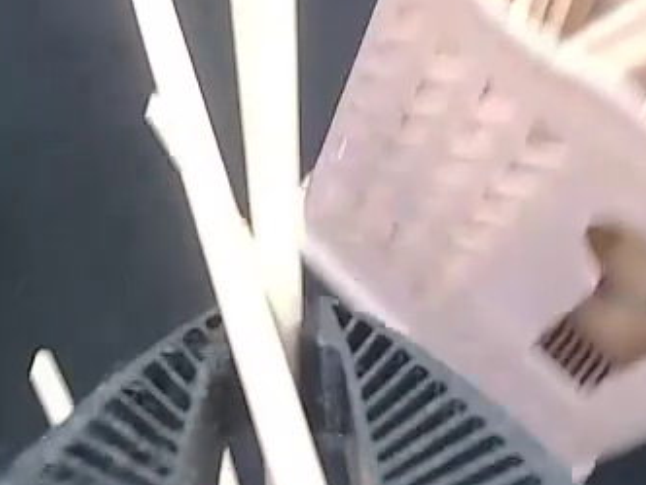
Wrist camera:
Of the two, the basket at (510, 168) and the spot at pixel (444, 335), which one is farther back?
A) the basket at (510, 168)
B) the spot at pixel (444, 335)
B

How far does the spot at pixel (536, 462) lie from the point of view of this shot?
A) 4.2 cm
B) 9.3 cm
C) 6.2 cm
B

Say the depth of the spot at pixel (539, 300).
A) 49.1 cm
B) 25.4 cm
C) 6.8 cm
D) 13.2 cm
B

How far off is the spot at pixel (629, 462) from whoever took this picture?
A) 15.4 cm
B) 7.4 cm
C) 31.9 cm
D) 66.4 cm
C

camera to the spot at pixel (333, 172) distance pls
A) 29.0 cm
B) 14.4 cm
A

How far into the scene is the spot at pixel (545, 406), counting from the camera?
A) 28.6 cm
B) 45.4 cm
A

